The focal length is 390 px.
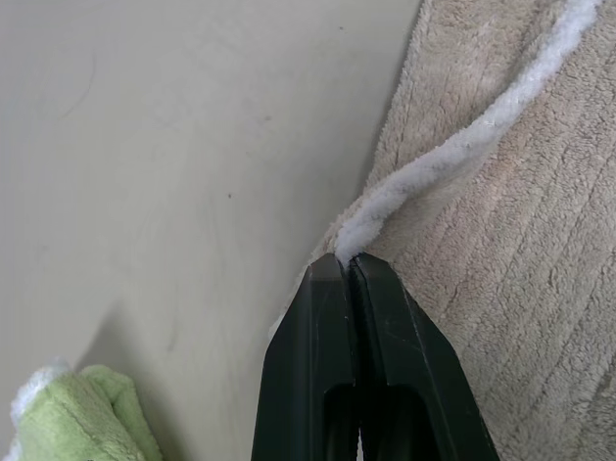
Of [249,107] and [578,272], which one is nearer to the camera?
[578,272]

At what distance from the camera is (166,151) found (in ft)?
0.775

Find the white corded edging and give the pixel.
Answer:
(456, 156)

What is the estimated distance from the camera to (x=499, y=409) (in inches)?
3.97

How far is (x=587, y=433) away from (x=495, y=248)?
0.050 metres

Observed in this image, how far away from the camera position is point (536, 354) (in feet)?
0.324

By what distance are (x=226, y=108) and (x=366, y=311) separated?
0.172 m

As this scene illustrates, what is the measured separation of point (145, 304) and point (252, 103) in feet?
0.444

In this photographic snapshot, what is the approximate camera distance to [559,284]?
9.8cm

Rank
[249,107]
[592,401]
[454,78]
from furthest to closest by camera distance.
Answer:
1. [249,107]
2. [454,78]
3. [592,401]

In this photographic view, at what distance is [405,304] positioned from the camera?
0.071 meters

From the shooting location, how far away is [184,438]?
0.665 ft

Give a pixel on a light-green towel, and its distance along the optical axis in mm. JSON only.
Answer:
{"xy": [77, 416], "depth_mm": 182}

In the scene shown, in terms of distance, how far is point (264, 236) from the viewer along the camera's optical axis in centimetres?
18.6

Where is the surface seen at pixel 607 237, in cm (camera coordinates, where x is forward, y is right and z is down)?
(9.8, 7.7, 0.2)

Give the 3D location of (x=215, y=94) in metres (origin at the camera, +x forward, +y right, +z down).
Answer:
(0.217, -0.052, -0.077)

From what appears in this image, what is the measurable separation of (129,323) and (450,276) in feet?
0.678

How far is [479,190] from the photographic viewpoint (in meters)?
0.107

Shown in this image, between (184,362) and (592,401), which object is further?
(184,362)
